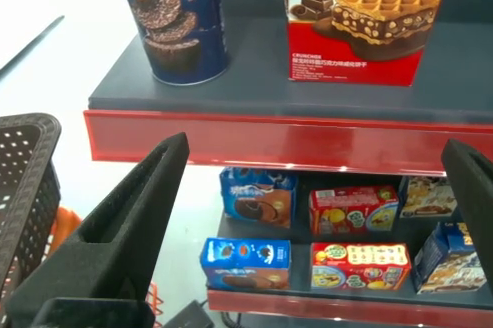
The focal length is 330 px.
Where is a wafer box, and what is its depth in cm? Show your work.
Position in the image: (361, 22)
Edges: (288, 34), (429, 34)
Size in pixels = 429 − 288 = 141 px
Actual size ≈ 9.8 cm
Distance = focal length × actual size ÷ size in pixels = 330 × 9.8 ÷ 141 = 22.9 cm
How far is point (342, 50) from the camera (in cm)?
24.0
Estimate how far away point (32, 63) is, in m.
1.995
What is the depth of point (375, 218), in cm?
58.7
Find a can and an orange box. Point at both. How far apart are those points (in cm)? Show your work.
Can: at (176, 10), depth ≈ 22.3 cm
Orange box: at (370, 266), depth ≈ 49.6 cm
Offset across the image ≈ 32.7 cm
Depth offset = 49.6 − 22.3 = 27.3 cm
Total distance = √(offset across the image² + depth offset²) = √(32.7² + 27.3²) = 42.6 cm
